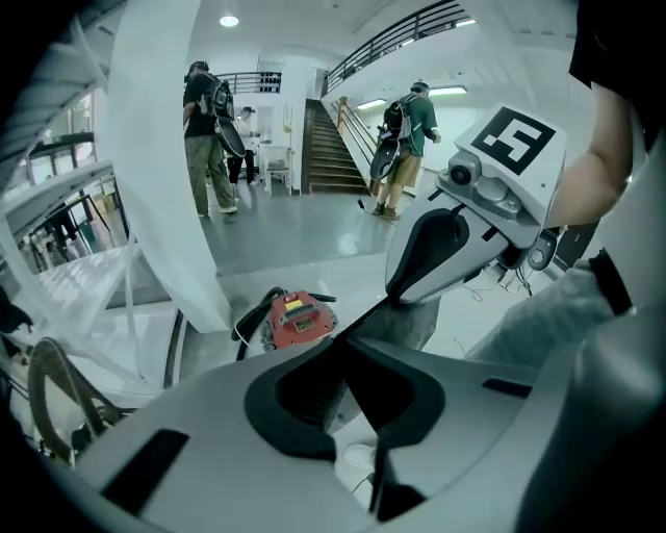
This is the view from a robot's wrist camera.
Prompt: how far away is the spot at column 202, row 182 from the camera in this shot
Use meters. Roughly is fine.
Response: That's 1.28 m.

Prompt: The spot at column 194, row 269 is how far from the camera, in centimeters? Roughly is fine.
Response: Depth: 61 cm.

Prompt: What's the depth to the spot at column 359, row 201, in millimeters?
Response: Maybe 2397 mm.

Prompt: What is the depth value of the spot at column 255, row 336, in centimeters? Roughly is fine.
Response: It's 81 cm away.

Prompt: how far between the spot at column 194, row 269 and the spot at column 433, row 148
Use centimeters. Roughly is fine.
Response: roughly 390 cm

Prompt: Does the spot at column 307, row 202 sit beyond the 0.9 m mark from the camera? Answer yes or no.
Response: Yes

